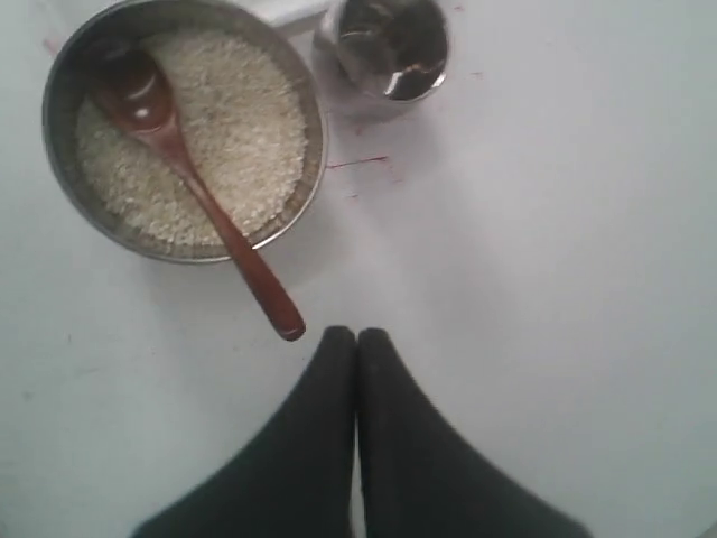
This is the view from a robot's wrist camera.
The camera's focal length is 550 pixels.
[INFO] the rice depth along approach from fingertips: 21.6 cm
[INFO] the rice lateral displacement from the jaws: Left: 6.3 cm
[INFO] sideways and up-down gripper shift to the bowl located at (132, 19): Left: 10.9 cm, up: 7.9 cm
[INFO] left or right from the jaws to the spoon: Left
[INFO] the spoon z-depth: 28.6 cm
